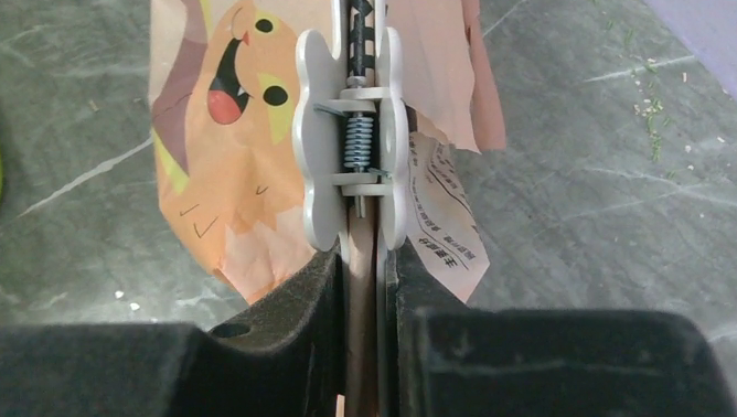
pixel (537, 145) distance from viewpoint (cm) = 25.9
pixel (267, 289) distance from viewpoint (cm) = 15.2
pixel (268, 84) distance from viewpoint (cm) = 17.3
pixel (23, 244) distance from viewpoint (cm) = 26.6
